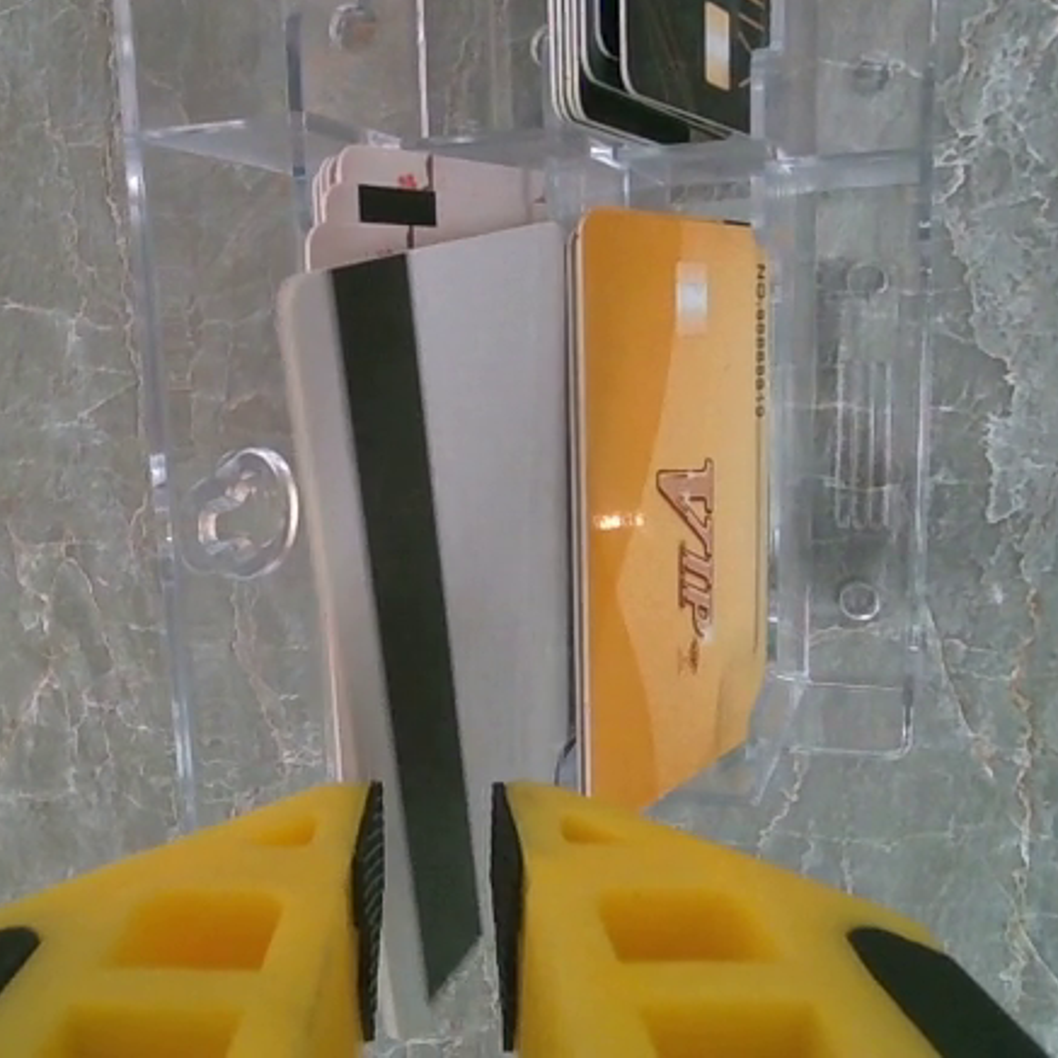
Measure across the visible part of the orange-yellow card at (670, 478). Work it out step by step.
Actual size ≈ 8.4 cm
Endpoints: (670, 216), (670, 790)
Size in the image = 790 - 216 = 574 px
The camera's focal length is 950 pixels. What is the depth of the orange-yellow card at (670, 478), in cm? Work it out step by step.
Depth = focal length · actual size / size in the image = 950 · 8.4 / 574 = 13.9 cm
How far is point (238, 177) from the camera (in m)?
0.216
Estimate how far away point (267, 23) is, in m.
0.208
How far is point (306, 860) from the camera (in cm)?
7.3
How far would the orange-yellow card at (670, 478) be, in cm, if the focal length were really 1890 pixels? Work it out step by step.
Depth = focal length · actual size / size in the image = 1890 · 8.4 / 574 = 27.7 cm
